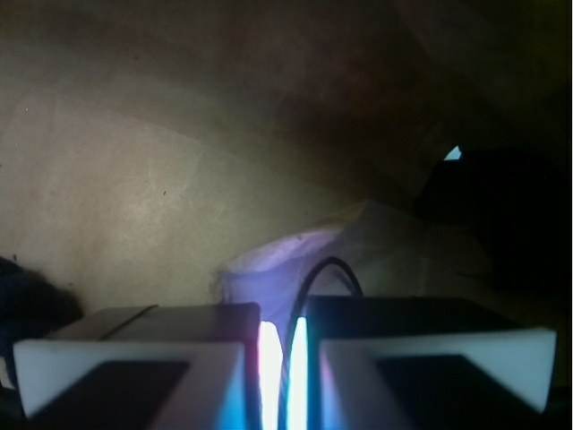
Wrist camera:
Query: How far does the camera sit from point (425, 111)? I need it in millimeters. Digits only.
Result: 72
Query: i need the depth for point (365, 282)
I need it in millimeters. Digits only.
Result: 76
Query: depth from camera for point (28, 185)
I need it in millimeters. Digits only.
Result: 66
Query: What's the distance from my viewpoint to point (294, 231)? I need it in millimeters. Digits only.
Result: 78
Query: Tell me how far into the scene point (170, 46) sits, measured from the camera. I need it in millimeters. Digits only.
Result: 71
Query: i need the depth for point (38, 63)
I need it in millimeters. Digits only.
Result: 69
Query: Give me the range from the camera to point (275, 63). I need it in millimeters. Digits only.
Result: 73
